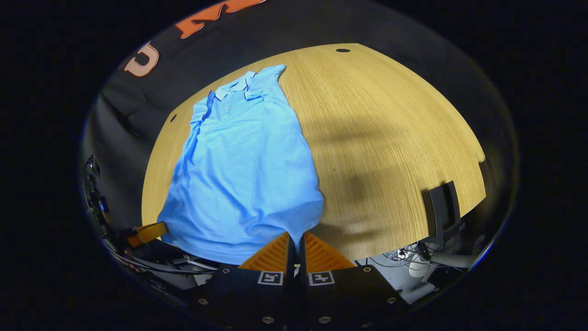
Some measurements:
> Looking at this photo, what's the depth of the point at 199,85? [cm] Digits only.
49.7
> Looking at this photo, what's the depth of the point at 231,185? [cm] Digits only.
22.6
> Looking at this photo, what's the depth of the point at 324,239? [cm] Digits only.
16.1
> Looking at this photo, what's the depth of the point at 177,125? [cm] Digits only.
44.0
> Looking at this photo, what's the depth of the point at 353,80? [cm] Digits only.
25.2
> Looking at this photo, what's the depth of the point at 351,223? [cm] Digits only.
15.9
